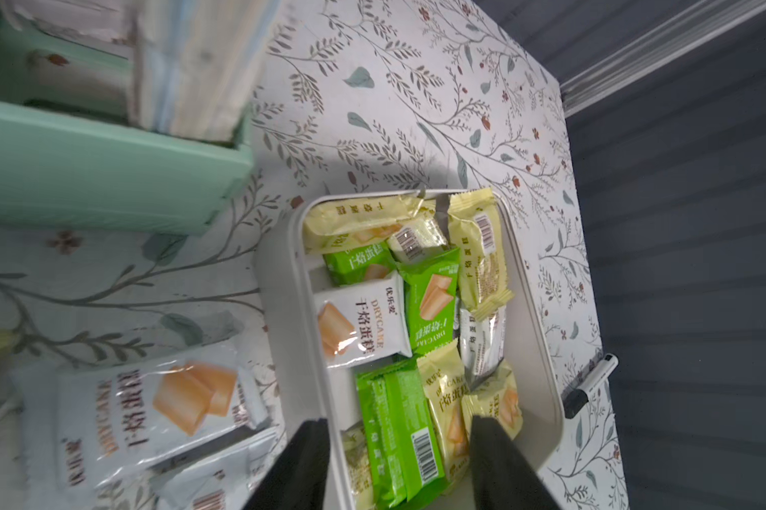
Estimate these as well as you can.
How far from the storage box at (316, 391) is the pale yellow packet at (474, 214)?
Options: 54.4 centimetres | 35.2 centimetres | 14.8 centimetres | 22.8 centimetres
14.8 centimetres
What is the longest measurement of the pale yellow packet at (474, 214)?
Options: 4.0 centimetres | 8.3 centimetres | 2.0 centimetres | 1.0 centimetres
8.3 centimetres
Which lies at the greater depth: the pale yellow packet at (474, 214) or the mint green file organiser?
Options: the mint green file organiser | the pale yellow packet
the pale yellow packet
